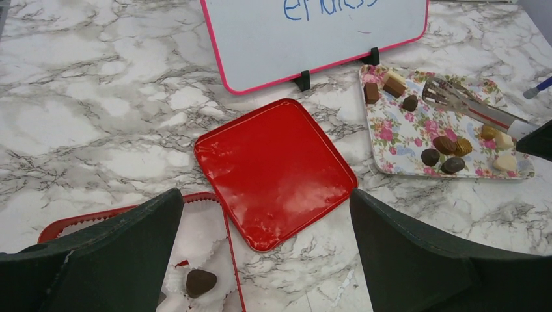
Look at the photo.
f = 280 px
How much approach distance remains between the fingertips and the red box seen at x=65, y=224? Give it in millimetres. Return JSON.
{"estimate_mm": 60}
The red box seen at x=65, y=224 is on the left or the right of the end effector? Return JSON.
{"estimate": "left"}
